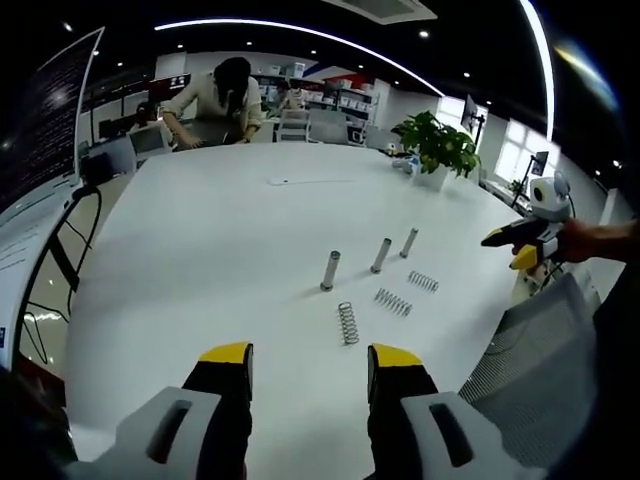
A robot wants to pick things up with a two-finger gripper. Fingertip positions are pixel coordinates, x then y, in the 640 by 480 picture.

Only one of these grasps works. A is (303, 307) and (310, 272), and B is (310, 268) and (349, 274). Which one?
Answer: B

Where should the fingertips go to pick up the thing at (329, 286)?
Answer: [[316, 266], [345, 279]]

